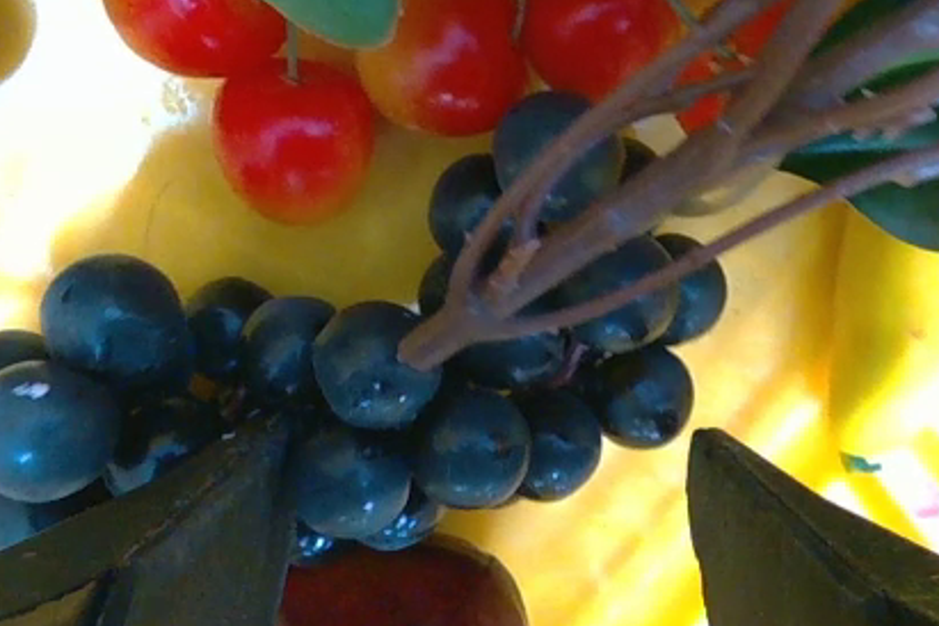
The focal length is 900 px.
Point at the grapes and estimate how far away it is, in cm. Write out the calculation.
Position in the image: (366, 364)
Endpoints: (345, 308), (404, 427)
Span in pixels = sqrt((404 - 345)**2 + (427 - 308)**2) = 133 px
Actual span ~ 1.9 cm
Distance from the camera = focal length * actual span / span in pixels = 900 * 1.9 / 133 = 12.9 cm
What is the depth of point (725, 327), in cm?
17.3
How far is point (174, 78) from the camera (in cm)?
13.9
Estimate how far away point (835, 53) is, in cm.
8.6
